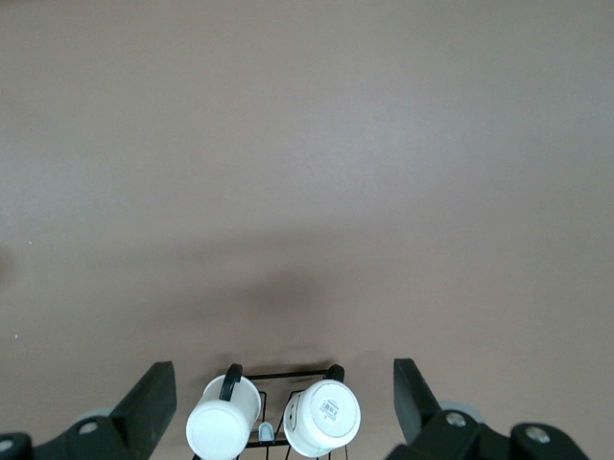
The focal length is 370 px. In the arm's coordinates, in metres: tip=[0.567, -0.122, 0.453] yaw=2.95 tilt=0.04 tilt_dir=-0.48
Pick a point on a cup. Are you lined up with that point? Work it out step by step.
Cup: at (320, 414)
Going straight down, the gripper lands at: (311, 238)
Offset right in the image ≈ 0.014 m
Offset up in the image ≈ -0.224 m
Image right, in the arm's axes = (cos(yaw), sin(yaw)) = (cos(2.95), sin(2.95)) = (-0.982, 0.190)
Image up, in the arm's axes = (-sin(yaw), cos(yaw)) = (-0.190, -0.982)
Move = offset right × image right + offset up × image up = 0.014 × (-0.982, 0.190) + (-0.224) × (-0.190, -0.982) = (0.029, 0.223) m
Goal = tip + move = (0.567, -0.122) + (0.029, 0.223) = (0.596, 0.101) m
Distance to move = √(0.029² + 0.223²) = 0.225 m
Lined up (within 0.02 m)? 0.225 ≥ 0.02, so no
